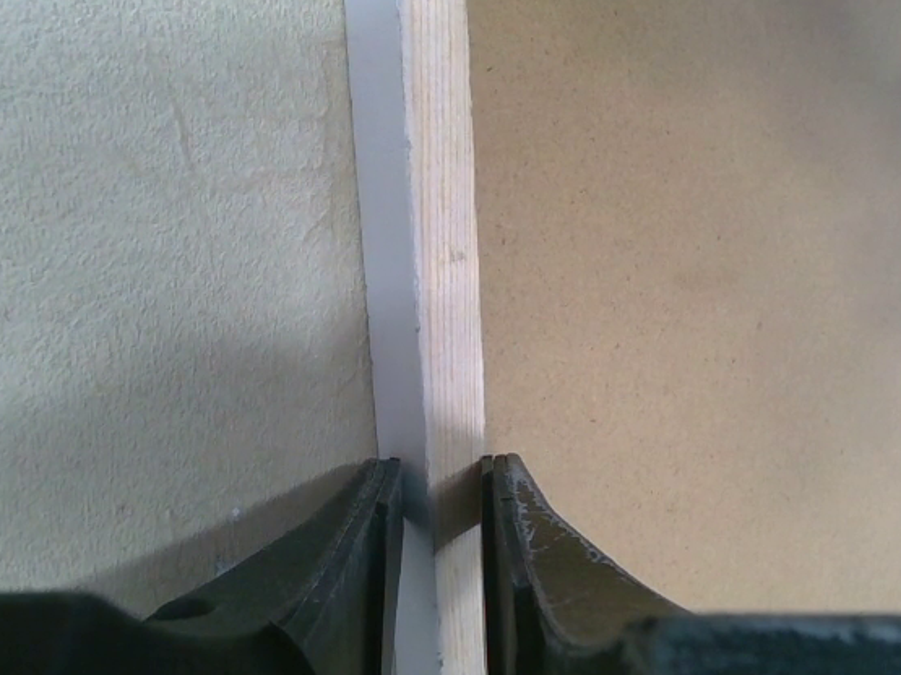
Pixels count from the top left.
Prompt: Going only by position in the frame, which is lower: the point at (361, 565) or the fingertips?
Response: The point at (361, 565) is lower in the frame.

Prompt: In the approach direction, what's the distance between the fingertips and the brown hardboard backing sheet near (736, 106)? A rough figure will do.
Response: 111 millimeters or so.

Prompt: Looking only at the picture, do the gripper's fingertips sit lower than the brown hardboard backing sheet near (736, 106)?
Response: Yes.

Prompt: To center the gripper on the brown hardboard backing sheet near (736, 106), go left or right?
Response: My answer: right.

